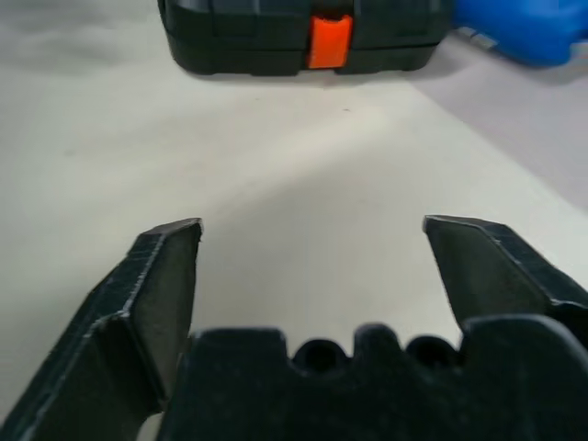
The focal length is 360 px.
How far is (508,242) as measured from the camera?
0.071 meters

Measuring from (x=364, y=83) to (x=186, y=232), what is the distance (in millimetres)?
236

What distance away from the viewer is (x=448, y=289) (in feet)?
0.303

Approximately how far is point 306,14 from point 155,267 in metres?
0.228

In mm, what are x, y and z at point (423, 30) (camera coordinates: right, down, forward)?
(99, -142, 272)

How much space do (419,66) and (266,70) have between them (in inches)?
5.09

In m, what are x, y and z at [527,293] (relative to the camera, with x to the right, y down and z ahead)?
(0.041, 0.013, 0.063)

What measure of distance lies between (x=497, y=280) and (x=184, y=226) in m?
0.068

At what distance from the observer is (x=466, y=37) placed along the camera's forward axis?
1.133 ft

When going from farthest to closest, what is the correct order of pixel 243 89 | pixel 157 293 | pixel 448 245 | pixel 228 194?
pixel 243 89, pixel 228 194, pixel 448 245, pixel 157 293

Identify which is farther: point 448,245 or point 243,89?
point 243,89

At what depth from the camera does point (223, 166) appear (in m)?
0.211

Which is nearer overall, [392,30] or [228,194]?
[228,194]

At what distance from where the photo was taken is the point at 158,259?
6.9cm

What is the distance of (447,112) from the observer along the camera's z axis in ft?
0.899

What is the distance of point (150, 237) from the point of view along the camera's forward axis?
0.077m

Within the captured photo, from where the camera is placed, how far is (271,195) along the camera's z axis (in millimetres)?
201

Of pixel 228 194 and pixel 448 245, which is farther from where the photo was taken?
pixel 228 194

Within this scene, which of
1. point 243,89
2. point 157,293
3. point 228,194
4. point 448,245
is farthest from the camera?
point 243,89

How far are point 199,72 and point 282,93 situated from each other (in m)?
0.061

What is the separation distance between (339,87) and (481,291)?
227 mm

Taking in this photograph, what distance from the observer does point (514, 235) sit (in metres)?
0.074

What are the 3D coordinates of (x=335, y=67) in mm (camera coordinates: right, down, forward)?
(34, -116, 277)
